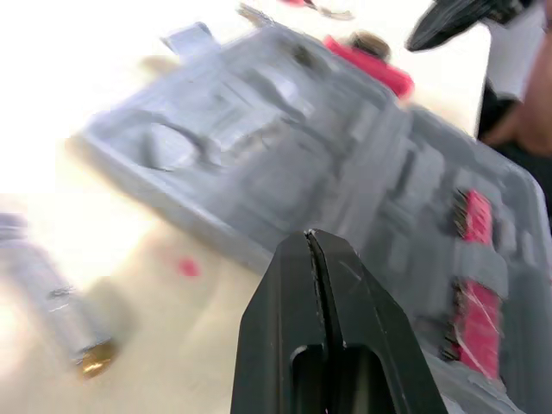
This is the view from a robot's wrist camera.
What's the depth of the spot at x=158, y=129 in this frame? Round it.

18 cm.

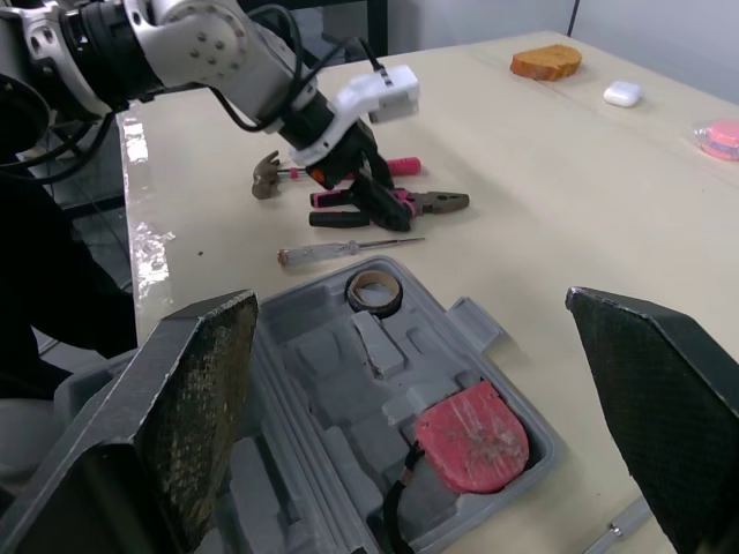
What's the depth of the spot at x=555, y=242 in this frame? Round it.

41 cm.

